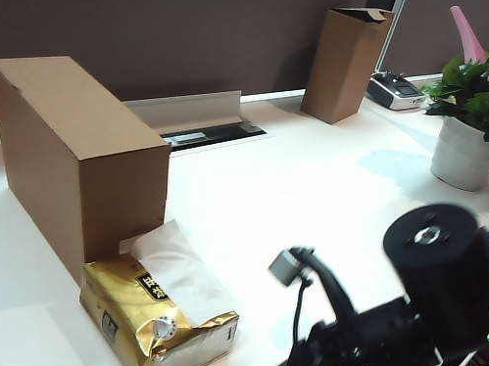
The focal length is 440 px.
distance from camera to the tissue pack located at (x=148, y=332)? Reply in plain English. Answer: The tissue pack located at (x=148, y=332) lies at roughly 39.7 cm from the camera.
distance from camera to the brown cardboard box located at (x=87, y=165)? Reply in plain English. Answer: The brown cardboard box located at (x=87, y=165) lies at roughly 38.9 cm from the camera.
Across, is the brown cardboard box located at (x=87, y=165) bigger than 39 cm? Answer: no
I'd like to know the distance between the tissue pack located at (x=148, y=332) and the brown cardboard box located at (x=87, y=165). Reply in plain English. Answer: Between the tissue pack located at (x=148, y=332) and the brown cardboard box located at (x=87, y=165), the distance is 15.6 cm.
